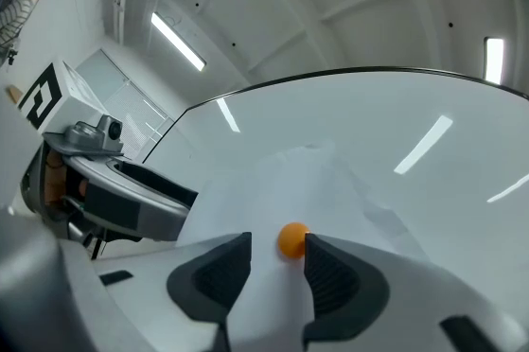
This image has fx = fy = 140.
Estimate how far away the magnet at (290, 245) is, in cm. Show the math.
True span ≈ 3.1 cm
Edges: (288, 259), (296, 222)
Apparent span = √((296 - 288)² + (259 - 222)²) = 38 px
Depth = focal length · true span / apparent span = 140 · 3.1 / 38 = 11.4 cm
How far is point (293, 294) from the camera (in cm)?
8.7
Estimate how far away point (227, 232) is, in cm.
14.8
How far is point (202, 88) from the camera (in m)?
3.026
